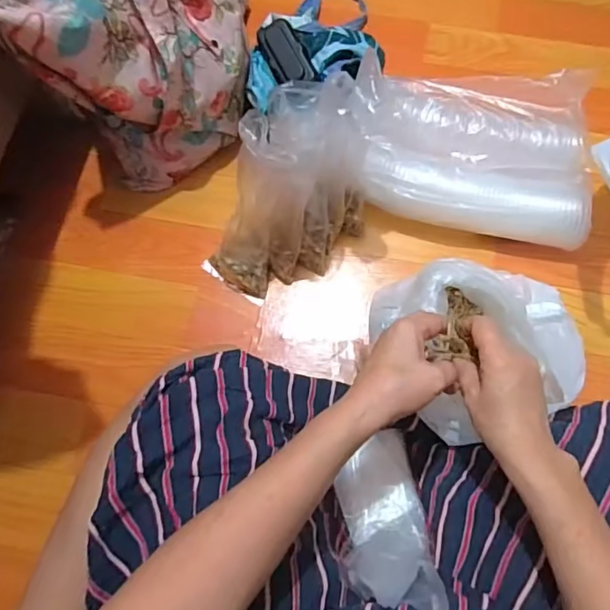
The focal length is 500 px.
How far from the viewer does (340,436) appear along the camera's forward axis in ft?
1.223

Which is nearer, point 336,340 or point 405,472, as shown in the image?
point 405,472

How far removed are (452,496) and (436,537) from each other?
3.9cm

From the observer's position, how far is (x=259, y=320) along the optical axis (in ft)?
2.069

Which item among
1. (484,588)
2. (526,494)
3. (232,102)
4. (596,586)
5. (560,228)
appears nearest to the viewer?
(596,586)

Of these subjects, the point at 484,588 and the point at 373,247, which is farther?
the point at 373,247

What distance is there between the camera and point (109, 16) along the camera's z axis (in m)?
0.486

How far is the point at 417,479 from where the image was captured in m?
0.529

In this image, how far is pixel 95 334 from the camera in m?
0.618

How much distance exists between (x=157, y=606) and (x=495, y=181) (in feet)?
1.704

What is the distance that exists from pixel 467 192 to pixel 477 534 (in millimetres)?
363

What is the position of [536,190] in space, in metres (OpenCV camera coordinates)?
(0.275, -0.135, 0.568)

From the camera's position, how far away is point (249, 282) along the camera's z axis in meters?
0.626

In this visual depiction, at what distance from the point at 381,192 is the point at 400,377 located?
0.272 meters

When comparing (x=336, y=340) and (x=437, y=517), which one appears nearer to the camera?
(x=437, y=517)

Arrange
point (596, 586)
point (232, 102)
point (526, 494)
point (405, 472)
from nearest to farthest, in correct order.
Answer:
1. point (596, 586)
2. point (526, 494)
3. point (405, 472)
4. point (232, 102)

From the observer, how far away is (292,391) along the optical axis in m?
0.521

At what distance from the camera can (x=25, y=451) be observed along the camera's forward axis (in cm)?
62.3

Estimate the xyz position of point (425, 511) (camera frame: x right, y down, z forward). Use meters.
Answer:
(0.119, 0.200, 0.491)

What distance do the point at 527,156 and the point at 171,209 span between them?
1.525ft

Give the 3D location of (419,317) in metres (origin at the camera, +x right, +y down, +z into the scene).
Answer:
(0.099, 0.010, 0.424)

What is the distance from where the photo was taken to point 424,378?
39.7 centimetres

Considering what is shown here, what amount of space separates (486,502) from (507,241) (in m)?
0.339
